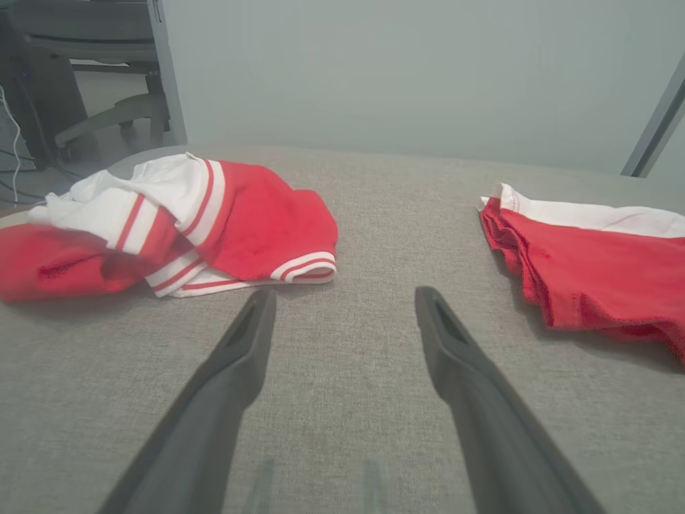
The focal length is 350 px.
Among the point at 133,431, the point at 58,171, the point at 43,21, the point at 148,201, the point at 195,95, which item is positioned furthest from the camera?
the point at 58,171

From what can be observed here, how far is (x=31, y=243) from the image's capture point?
21.8 centimetres

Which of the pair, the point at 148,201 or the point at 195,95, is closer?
the point at 148,201

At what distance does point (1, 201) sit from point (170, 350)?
49.40 inches

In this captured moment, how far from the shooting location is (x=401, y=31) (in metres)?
0.58

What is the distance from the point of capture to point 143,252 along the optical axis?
0.650ft

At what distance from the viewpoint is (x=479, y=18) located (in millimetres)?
565

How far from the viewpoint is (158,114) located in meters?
1.22

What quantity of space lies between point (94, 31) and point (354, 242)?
41.20 inches

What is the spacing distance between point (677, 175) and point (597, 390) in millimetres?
844

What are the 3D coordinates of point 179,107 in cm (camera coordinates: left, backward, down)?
(31.8, -67.8, -29.1)

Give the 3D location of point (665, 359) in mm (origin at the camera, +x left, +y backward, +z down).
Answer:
(-195, -204, 62)

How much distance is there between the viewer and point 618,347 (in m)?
0.21

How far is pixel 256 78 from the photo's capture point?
0.64 metres

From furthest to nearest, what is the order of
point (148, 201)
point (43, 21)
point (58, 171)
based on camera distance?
point (58, 171) > point (43, 21) > point (148, 201)

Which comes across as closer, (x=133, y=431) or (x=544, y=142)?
(x=133, y=431)

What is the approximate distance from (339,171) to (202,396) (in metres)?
0.34

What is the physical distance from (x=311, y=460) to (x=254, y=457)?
1.02 inches

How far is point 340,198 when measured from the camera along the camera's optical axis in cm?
33.2

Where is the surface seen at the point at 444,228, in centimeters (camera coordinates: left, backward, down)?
(-8.6, -29.6, -2.4)

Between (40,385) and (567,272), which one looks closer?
(40,385)

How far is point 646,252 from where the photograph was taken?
0.25 meters

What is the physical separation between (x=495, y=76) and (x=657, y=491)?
654mm
